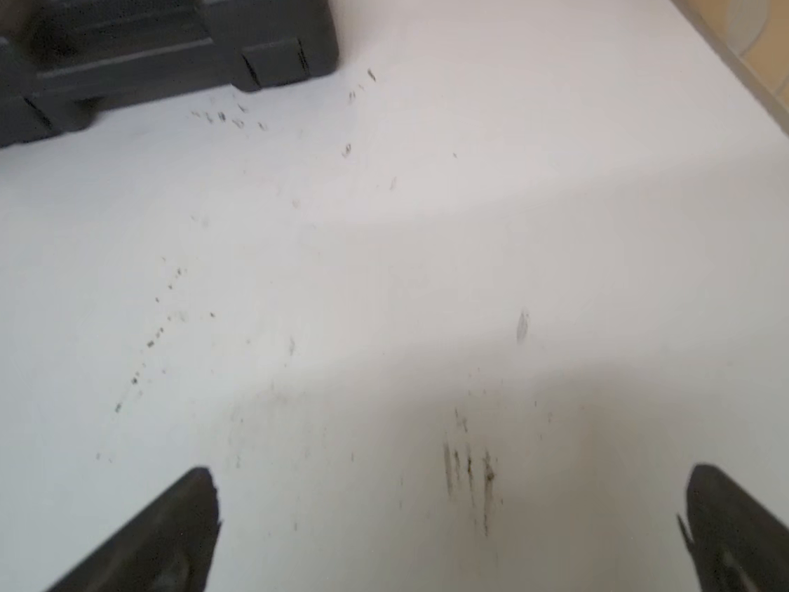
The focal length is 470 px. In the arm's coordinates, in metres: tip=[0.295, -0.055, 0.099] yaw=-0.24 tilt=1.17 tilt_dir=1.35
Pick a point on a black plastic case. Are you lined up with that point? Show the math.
Black plastic case: at (111, 7)
Going straight down, the gripper lands at: (456, 568)
Gap right in the picture ≈ -0.210 m
Gap up in the picture ≈ 0.271 m
Picture right, in the arm's axes = (cos(yaw), sin(yaw)) = (cos(-0.24), sin(-0.24)) = (0.971, -0.238)
Picture up, in the arm's axes = (-sin(yaw), cos(yaw)) = (0.238, 0.971)
Move = gap right × picture right + gap up × picture up = -0.210 × (0.971, -0.238) + 0.271 × (0.238, 0.971) = (-0.139, 0.313) m
Target = tip + move = (0.295, -0.055) + (-0.139, 0.313) = (0.156, 0.258) m
Distance to move = √((-0.139)² + 0.313²) = 0.342 m
Lined up (within 0.02 m)? 0.342 ≥ 0.02, so no
